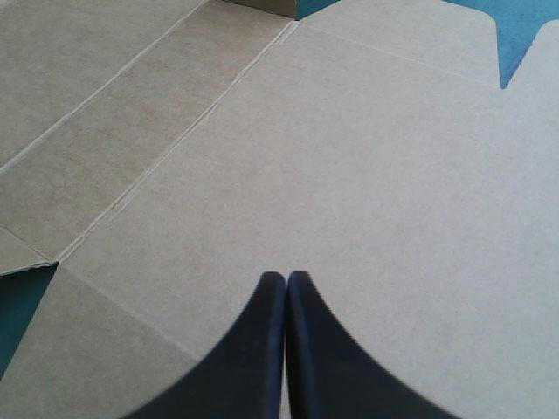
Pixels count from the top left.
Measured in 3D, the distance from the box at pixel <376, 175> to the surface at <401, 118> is 2.3 inches.
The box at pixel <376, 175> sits 11.6 inches from the camera.
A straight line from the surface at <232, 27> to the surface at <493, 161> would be 9.8 inches long.
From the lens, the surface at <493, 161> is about 11.7 inches away.
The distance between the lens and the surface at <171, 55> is 14.8 inches.
